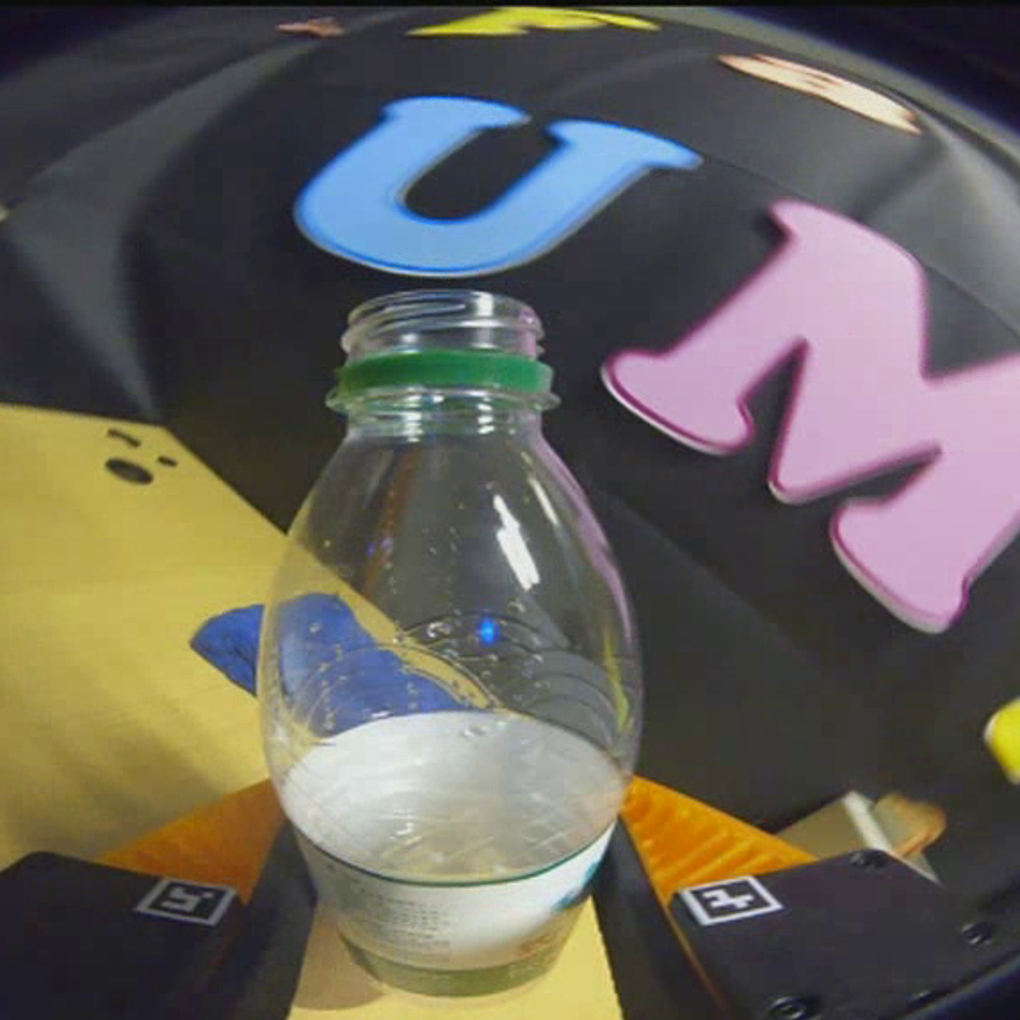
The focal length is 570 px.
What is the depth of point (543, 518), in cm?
8.3
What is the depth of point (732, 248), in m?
0.34
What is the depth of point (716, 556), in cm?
40.7
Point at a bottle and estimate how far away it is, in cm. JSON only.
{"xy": [445, 620], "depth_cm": 7.8}
